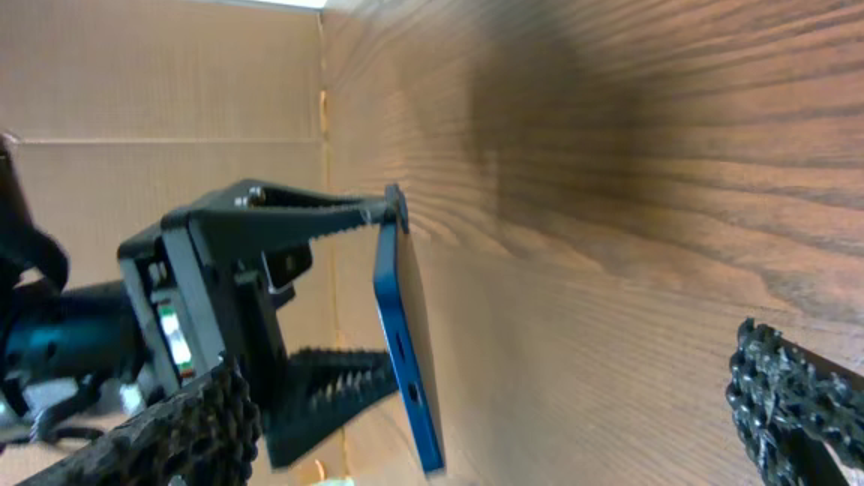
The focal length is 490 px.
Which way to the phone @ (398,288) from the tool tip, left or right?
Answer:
Left
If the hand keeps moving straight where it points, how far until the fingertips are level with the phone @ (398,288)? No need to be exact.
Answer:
2 in
